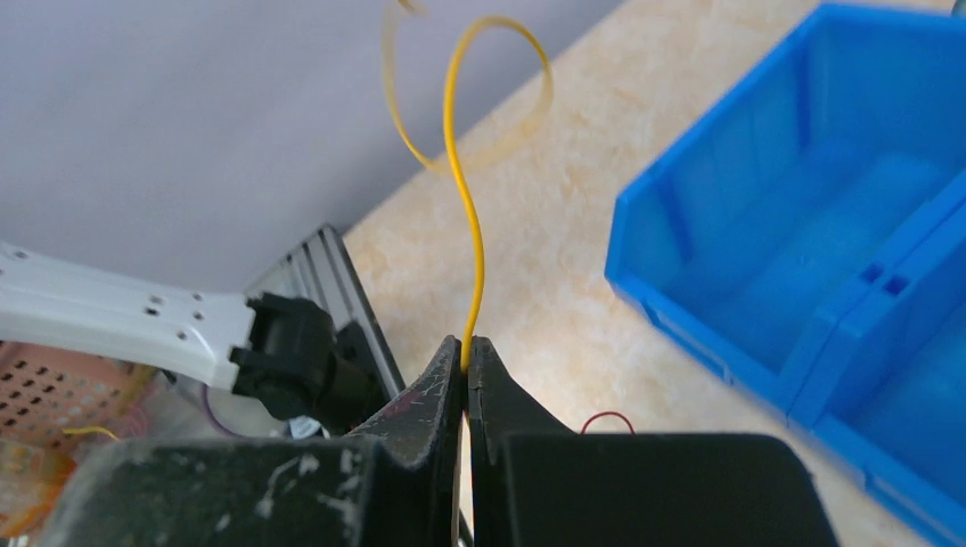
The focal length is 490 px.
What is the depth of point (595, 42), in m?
0.636
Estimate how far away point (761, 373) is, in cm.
28.5
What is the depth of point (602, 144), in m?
0.532
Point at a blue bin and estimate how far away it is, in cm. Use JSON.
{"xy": [783, 215], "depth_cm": 38.6}
